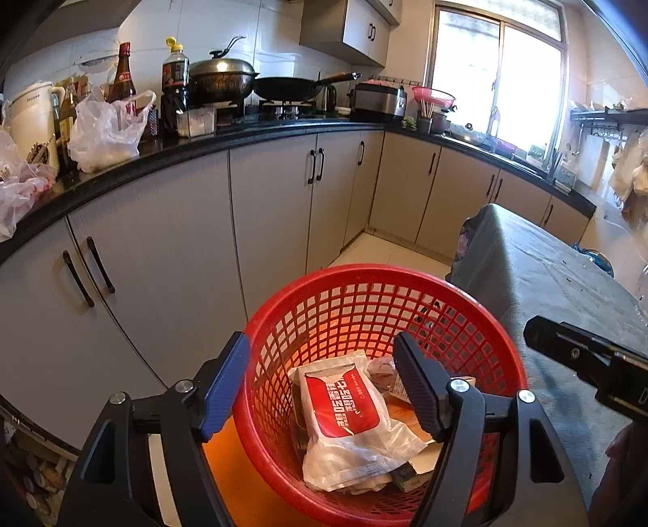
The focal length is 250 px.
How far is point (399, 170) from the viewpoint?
4.576ft

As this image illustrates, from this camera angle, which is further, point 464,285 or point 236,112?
point 236,112

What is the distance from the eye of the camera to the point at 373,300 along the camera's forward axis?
0.773 ft

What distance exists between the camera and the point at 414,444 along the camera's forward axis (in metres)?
0.117

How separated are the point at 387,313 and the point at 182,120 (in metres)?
0.581

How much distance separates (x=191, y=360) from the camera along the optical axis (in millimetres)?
657

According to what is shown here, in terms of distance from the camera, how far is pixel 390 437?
12.4 centimetres

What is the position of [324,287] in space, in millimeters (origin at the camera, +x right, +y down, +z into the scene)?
(2, 15, 206)

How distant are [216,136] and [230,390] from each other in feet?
1.767

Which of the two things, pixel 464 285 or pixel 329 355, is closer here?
pixel 329 355

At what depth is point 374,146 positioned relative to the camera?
1262 millimetres

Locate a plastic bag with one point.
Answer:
[107,134]

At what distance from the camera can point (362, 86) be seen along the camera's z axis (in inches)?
47.26

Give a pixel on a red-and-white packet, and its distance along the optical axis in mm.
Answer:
[344,410], 142 mm

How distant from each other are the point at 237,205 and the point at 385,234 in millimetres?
1253

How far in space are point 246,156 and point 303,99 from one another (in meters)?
0.578

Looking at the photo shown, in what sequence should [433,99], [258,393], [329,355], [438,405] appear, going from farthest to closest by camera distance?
[433,99], [329,355], [258,393], [438,405]

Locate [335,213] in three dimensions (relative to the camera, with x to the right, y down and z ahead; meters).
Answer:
(0.065, -0.269, 1.181)

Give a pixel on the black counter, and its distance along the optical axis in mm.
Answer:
[170,150], 372 mm

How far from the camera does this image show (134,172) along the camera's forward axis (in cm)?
32.6

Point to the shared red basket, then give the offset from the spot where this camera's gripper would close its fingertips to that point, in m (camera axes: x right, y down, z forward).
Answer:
(381, 284), offset (0.055, -0.021, 0.095)
